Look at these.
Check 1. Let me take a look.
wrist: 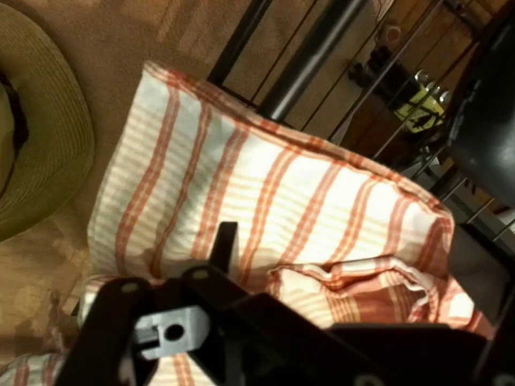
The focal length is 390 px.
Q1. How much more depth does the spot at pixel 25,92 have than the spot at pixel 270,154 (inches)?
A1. 10.0 inches.

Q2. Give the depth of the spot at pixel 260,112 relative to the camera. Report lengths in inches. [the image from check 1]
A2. 7.5 inches.

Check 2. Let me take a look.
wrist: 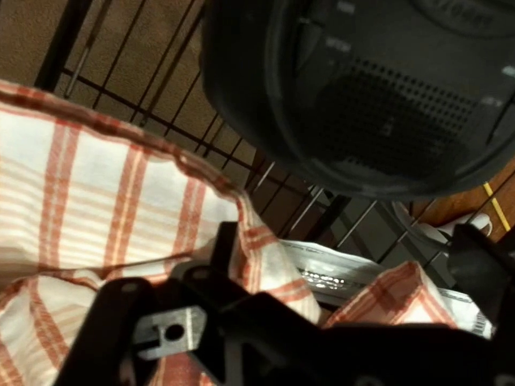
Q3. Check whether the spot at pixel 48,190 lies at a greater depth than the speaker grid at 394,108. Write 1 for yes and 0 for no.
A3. 1

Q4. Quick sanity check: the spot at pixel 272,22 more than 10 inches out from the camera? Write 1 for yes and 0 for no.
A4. 0

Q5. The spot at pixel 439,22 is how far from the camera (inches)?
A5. 4.6 inches.

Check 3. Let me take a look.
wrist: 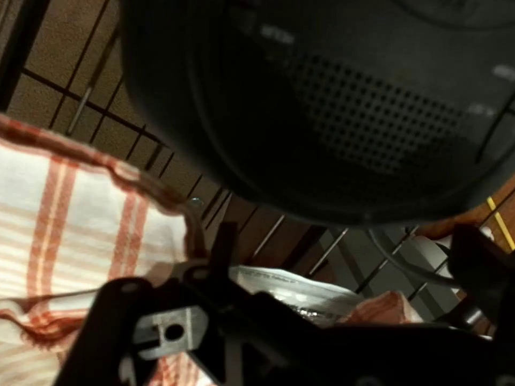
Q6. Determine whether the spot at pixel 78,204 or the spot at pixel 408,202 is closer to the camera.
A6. The spot at pixel 408,202.

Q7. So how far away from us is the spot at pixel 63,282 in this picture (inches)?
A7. 6.0 inches.

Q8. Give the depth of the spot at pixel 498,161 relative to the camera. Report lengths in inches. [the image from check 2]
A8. 5.6 inches.

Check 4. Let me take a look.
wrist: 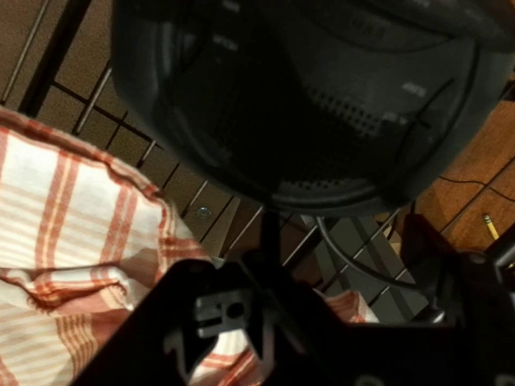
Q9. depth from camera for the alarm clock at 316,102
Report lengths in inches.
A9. 5.0 inches.

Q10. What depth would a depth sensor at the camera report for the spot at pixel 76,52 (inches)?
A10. 17.6 inches.

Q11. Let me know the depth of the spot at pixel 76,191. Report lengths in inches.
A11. 7.0 inches.

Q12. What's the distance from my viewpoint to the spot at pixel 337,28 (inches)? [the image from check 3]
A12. 3.5 inches.

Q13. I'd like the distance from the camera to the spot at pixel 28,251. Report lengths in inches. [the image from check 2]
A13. 7.1 inches.

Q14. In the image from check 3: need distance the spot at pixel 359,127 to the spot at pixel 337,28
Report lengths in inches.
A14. 1.0 inches.

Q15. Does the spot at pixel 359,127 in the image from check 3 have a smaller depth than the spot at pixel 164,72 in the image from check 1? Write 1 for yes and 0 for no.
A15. 1

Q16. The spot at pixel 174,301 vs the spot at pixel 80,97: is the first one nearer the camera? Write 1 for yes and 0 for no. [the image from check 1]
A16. 1

